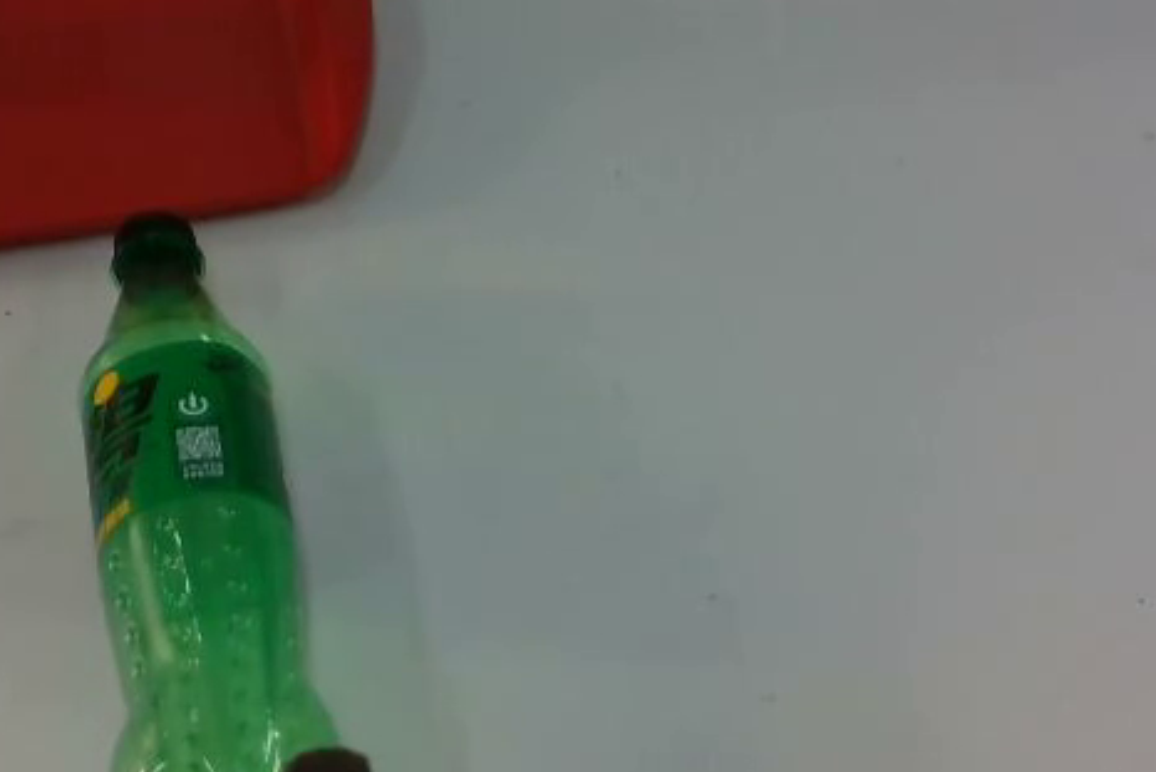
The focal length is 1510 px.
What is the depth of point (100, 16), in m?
0.662
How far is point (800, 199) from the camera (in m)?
0.573
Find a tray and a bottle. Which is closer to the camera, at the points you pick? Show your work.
Tray: at (35, 53), depth ~ 64.8 cm
Bottle: at (179, 430), depth ~ 43.5 cm
Depths: 43.5 < 64.8
Closer to the camera: bottle
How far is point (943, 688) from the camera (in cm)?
43.9
